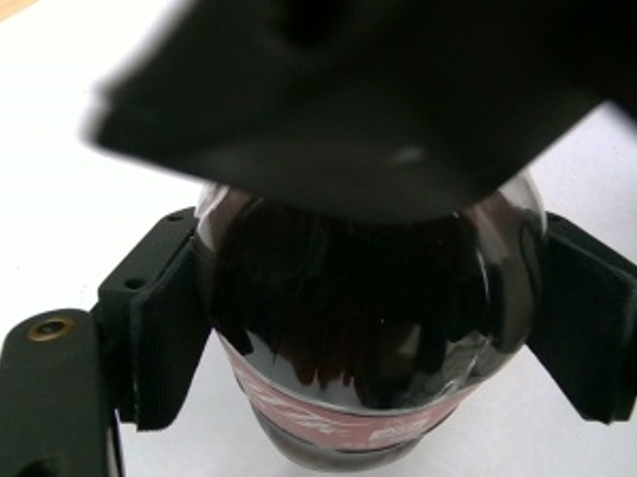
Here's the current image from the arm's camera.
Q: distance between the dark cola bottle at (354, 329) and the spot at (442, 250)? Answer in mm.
about 19 millimetres

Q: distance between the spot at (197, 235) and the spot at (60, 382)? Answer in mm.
about 37 millimetres

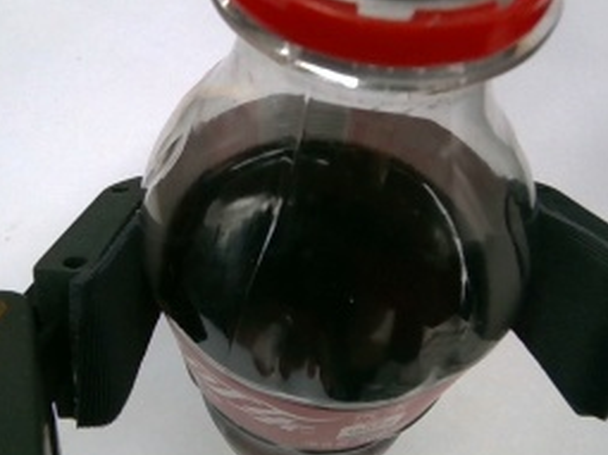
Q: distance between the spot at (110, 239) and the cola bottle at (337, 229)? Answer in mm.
about 36 millimetres

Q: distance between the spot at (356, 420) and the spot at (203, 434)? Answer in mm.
about 148 millimetres

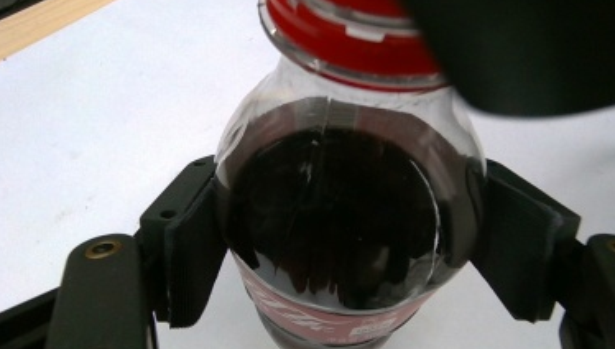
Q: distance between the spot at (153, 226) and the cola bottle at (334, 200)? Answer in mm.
about 37 millimetres

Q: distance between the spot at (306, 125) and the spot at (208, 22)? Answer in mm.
about 339 millimetres

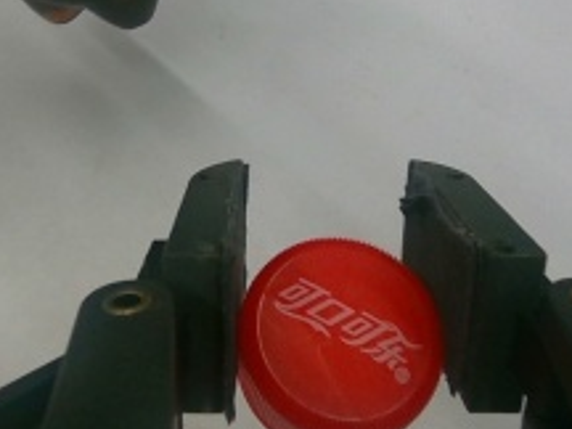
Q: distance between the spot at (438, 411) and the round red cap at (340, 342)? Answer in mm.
about 128 millimetres

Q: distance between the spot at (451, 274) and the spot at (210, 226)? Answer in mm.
about 31 millimetres

